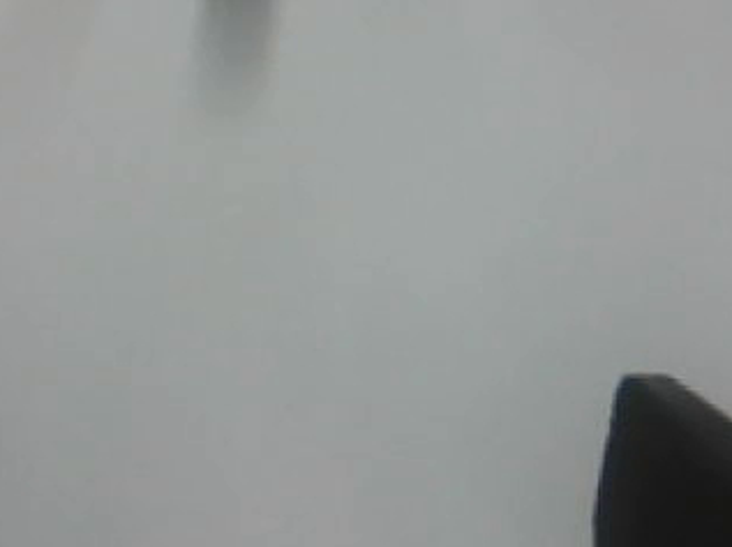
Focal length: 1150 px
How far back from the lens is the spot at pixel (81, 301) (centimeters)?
about 39.3 centimeters
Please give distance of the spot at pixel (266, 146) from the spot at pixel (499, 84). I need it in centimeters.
about 10.2 centimeters
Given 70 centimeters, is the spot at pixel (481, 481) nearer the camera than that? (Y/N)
Y
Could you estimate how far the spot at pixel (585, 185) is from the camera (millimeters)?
about 442 millimeters
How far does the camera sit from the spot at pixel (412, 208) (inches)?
about 16.8 inches
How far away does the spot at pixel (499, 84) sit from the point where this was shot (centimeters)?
about 47.0 centimeters
